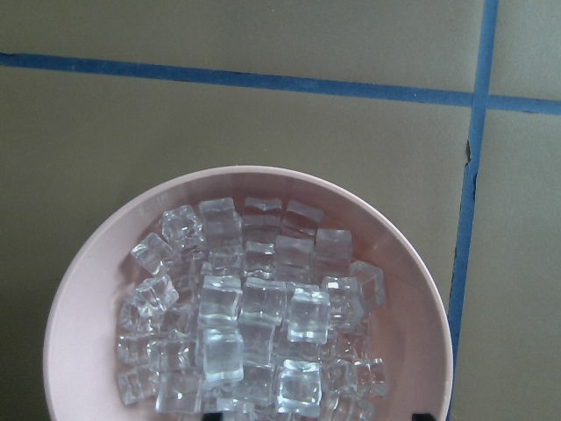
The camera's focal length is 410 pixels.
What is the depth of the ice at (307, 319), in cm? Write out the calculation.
Real size ≈ 3.0 cm
Edge pixels: (306, 340), (310, 291)
Size in pixels = √((310 − 306)² + (340 − 291)²) = 49 px
Depth = focal length × real size / size in pixels = 410 × 3.0 / 49 = 25.1 cm
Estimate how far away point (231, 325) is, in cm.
24.2
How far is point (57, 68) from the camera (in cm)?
28.7
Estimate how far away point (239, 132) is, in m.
0.290
